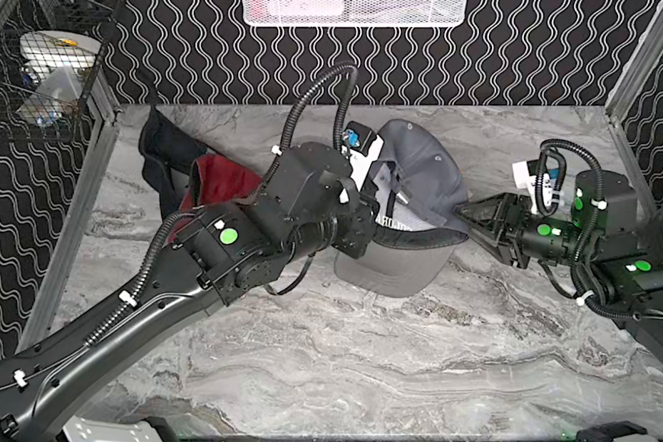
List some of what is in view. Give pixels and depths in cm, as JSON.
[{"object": "navy baseball cap", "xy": [168, 150], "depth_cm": 107.3}]
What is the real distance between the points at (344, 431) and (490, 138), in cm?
68.0
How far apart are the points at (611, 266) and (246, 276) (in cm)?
40.3
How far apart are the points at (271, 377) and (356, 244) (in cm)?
37.7
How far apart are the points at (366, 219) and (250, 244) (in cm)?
17.0
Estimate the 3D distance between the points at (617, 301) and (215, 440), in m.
0.606
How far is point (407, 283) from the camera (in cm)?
75.1
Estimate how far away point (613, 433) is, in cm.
66.9
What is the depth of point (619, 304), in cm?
57.3
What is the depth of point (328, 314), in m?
0.925
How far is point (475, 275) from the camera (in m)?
0.967
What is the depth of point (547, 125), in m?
1.210
